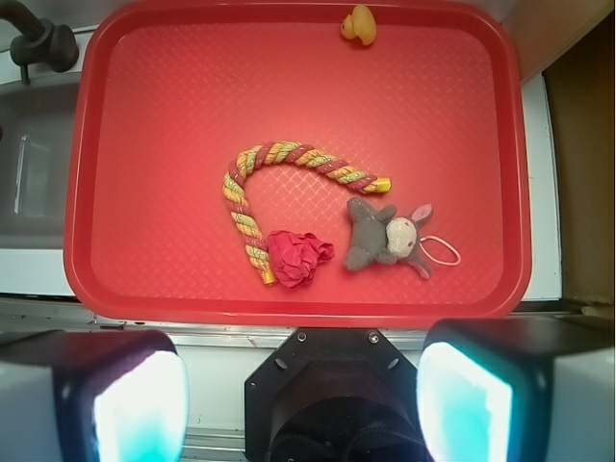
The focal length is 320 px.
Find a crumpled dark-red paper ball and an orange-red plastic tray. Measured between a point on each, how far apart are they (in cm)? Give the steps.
Crumpled dark-red paper ball: pixel (297, 257), depth ≈ 24.1 cm
Orange-red plastic tray: pixel (192, 126), depth ≈ 29.4 cm
Difference in the image plane ≈ 15.3 cm
Depth difference = 29.4 − 24.1 = 5.3 cm
Distance = √(difference in the image plane² + depth difference²) = √(15.3² + 5.3²) = 16.2 cm
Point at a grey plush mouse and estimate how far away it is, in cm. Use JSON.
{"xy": [384, 239], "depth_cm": 25.6}
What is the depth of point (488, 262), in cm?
28.1
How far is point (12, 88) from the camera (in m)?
0.30
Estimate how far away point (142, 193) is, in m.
0.29
